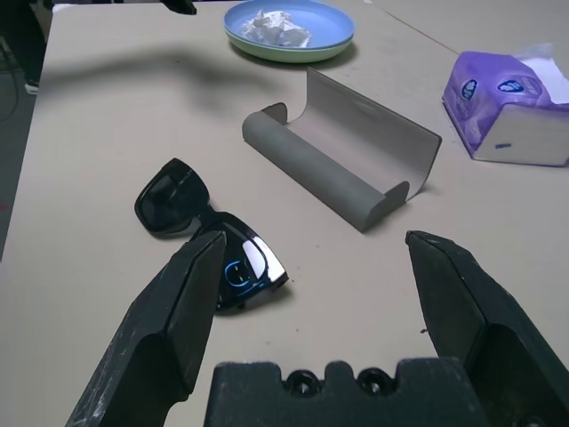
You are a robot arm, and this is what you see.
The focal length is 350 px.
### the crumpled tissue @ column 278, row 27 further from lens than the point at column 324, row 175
yep

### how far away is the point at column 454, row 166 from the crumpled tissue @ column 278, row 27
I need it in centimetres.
about 27.6 cm

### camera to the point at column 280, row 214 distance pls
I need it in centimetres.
about 26.7 cm

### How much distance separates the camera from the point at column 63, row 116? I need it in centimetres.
about 33.8 cm

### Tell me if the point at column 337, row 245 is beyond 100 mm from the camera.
yep

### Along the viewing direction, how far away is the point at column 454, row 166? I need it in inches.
about 13.1 in

